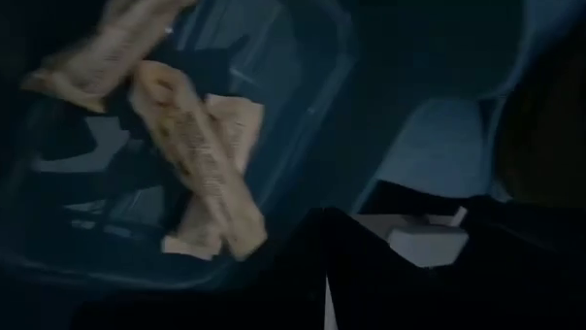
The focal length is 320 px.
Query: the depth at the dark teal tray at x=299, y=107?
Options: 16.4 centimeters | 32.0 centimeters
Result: 16.4 centimeters
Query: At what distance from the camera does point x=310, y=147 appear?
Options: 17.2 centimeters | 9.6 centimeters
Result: 17.2 centimeters
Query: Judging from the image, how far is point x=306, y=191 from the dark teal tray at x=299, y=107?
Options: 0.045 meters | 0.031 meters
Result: 0.045 meters
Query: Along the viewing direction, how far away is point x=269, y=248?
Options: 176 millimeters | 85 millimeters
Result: 176 millimeters
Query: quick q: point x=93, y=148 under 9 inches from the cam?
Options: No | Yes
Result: Yes
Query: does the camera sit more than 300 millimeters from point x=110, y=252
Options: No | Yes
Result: No
